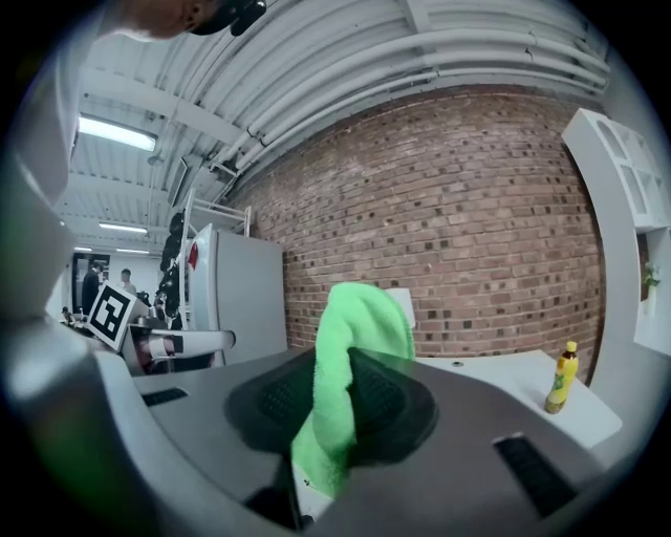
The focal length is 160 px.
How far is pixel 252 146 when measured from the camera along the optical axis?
1.291 meters

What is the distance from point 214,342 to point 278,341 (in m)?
1.033

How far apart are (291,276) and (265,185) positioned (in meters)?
1.099

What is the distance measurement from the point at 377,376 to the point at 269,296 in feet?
3.589

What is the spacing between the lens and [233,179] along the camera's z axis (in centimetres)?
162.3

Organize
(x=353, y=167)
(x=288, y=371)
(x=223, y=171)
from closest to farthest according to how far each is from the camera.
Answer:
(x=288, y=371)
(x=353, y=167)
(x=223, y=171)

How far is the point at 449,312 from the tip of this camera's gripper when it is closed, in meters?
0.831

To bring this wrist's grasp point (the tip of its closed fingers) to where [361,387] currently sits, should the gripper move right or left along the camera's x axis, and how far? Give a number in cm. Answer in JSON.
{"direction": "right", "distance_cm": 2.2}

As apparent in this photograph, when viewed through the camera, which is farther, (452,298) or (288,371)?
(452,298)

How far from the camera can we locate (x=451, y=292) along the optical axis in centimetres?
68.6

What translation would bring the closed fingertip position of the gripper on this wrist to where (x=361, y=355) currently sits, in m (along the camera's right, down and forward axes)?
(0.022, 0.001, -0.016)

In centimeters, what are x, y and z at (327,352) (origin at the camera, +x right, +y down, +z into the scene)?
(-0.6, 5.6, 9.6)

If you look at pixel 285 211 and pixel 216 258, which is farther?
pixel 285 211

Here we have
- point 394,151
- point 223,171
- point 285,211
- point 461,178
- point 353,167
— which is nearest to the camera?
point 461,178

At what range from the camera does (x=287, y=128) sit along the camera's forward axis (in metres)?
1.075

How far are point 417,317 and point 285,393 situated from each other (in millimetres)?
852

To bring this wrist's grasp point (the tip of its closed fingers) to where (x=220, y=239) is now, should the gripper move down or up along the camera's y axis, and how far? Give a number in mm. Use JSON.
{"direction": "up", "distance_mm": 217}

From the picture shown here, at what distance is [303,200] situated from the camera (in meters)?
1.205

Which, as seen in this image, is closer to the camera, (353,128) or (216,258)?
(216,258)

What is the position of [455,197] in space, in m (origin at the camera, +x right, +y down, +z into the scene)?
(0.635, -0.380, 0.685)

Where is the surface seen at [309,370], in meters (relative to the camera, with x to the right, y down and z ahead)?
(-0.017, 0.065, 0.089)

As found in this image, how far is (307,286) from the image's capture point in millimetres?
1125

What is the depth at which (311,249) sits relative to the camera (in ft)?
3.699

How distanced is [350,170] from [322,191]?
10.22 inches

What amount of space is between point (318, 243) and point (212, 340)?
0.985 meters

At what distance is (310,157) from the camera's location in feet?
3.974

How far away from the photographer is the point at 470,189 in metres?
0.643
